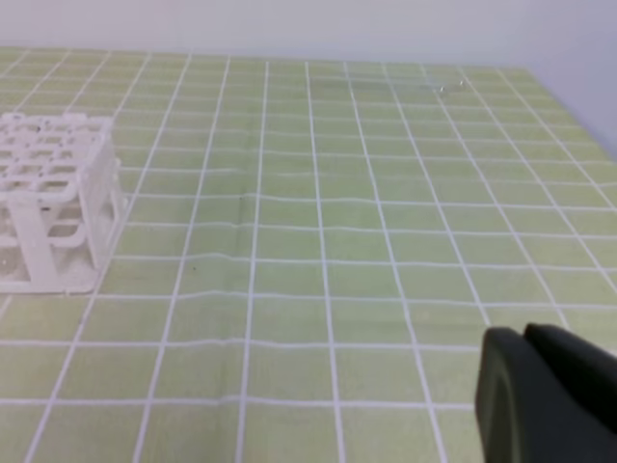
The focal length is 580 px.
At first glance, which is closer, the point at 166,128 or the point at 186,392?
the point at 186,392

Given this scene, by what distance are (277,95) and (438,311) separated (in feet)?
1.158

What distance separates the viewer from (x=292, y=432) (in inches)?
10.97

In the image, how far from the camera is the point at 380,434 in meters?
0.281

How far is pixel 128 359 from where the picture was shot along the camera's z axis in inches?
12.20

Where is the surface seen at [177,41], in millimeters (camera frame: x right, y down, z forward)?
(-149, -255, 728)

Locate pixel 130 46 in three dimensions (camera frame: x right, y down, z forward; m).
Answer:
(-0.208, -0.249, 0.730)

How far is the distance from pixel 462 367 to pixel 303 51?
1.714 ft

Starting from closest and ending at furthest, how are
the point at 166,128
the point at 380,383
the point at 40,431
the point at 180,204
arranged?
the point at 40,431, the point at 380,383, the point at 180,204, the point at 166,128

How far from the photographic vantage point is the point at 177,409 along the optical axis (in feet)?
0.937

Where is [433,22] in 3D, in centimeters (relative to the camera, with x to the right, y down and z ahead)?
(16.3, -27.3, 71.5)

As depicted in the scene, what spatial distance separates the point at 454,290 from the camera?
37.3 centimetres

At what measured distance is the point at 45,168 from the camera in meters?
0.331

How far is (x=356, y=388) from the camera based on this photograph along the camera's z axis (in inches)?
11.94

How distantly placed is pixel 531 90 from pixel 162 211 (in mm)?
474

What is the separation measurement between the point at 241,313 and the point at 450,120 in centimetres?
35.8

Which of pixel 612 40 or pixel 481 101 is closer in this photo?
pixel 481 101

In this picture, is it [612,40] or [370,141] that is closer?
[370,141]

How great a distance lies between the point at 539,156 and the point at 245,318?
1.127 feet

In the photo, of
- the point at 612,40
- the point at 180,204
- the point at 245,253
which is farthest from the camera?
the point at 612,40

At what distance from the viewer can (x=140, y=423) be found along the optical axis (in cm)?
27.8

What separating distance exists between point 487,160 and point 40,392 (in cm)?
40.8

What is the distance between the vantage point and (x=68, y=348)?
0.314 metres
